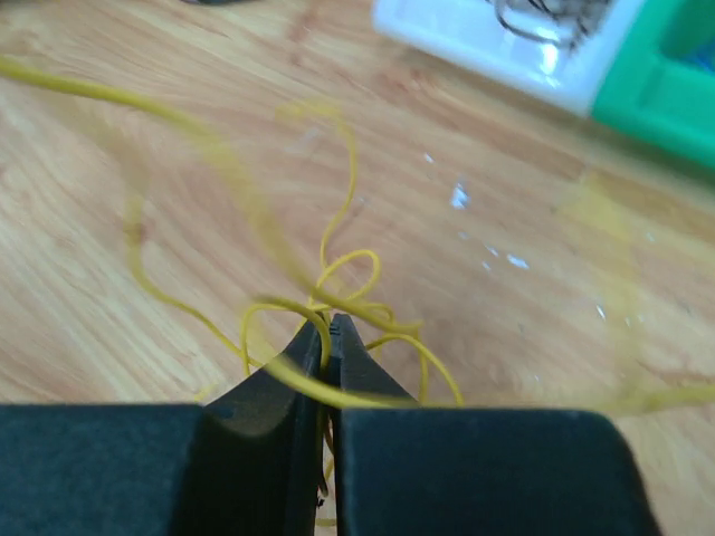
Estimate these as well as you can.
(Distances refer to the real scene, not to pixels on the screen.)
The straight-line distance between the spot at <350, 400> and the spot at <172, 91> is 288 mm.
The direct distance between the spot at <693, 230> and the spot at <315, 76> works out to 210 mm.
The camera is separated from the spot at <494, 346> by 196 mm.
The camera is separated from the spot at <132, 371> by 226 mm.
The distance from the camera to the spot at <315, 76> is 284 mm.
